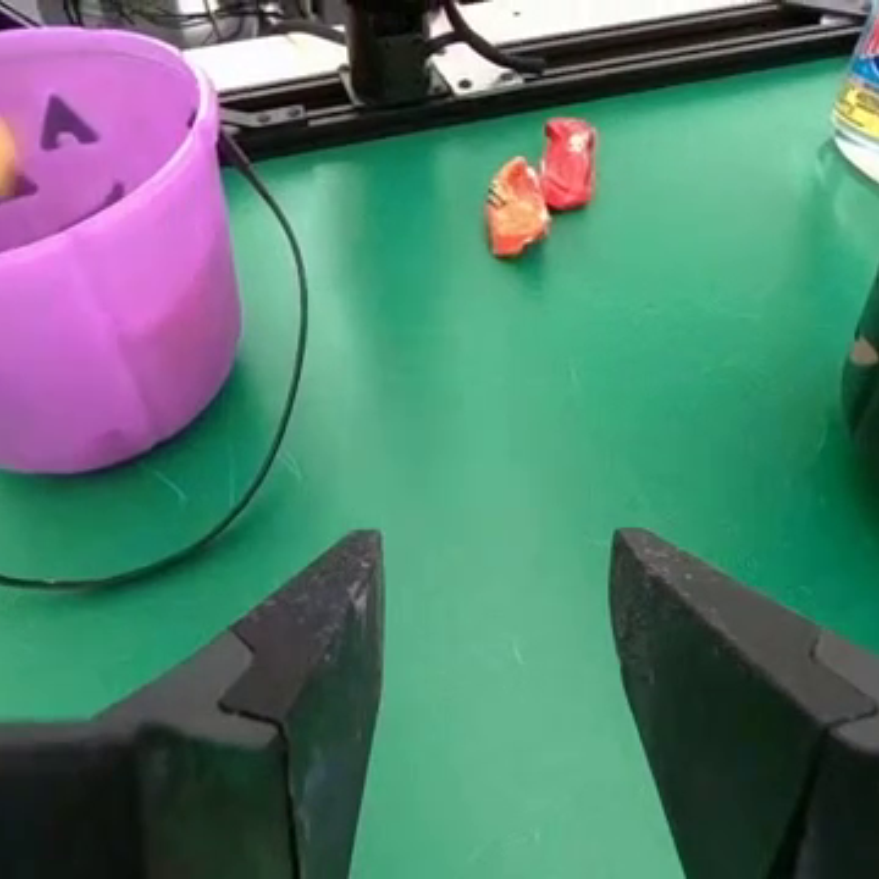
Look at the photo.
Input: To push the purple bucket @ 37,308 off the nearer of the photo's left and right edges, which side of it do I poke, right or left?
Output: right
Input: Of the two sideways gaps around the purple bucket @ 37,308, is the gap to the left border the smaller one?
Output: yes
